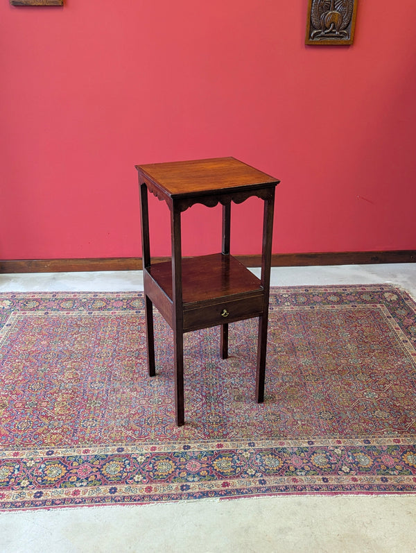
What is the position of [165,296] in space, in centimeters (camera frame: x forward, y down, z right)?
(233, 9, -18)

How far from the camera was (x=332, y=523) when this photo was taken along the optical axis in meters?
2.00

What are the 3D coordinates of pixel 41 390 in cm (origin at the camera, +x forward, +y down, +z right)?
(271, 57, -84)

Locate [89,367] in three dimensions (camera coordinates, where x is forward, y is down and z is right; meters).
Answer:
(2.89, 0.49, -0.63)

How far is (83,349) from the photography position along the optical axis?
3047 mm

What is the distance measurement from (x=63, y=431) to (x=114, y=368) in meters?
0.51

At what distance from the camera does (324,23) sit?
3486 millimetres

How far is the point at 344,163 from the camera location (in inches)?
152

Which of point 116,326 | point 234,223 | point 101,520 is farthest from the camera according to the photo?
point 234,223

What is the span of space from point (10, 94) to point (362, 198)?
2.54 m

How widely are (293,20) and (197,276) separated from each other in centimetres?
203

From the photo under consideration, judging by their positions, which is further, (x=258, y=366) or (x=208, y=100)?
(x=208, y=100)

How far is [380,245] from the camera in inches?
162

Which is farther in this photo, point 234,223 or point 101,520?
point 234,223

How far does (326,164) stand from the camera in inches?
152

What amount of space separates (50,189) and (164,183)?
1.89 m

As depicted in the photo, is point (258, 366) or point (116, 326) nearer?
point (258, 366)

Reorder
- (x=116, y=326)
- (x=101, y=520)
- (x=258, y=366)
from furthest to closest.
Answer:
(x=116, y=326) > (x=258, y=366) > (x=101, y=520)

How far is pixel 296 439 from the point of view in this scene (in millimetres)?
2396

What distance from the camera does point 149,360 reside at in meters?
2.77

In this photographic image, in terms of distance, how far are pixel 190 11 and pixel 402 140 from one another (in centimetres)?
170

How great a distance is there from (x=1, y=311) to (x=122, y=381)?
1132 mm

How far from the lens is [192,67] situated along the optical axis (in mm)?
3547
